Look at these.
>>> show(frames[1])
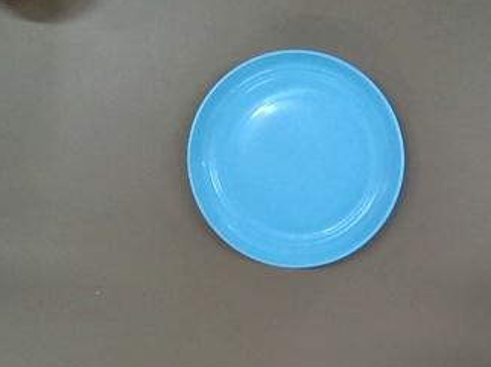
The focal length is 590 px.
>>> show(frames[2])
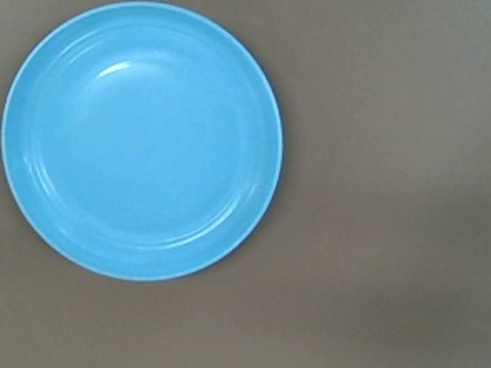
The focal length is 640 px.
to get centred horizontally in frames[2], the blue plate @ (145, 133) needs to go right.
